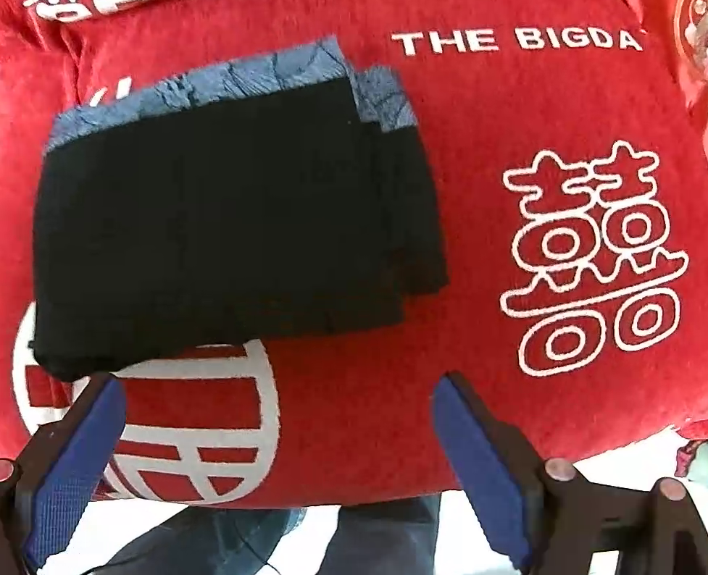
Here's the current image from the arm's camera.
Depth to the point at (527, 30), please.
Answer:
about 13.9 inches
Need the farther of the point at (557, 187) and the point at (185, 309) from the camera.
Answer:
the point at (557, 187)
Can you tell how far the point at (534, 226) is from the camera?
Answer:
about 12.8 inches
Say the depth of the point at (158, 27).
Answer:
about 14.9 inches
Depth check: is the point at (253, 103) in front of the point at (5, 350) from the camera's point of view?
Answer:
yes
How far is it from the point at (185, 309) over to the point at (5, 350)?
Answer:
about 9.8 inches
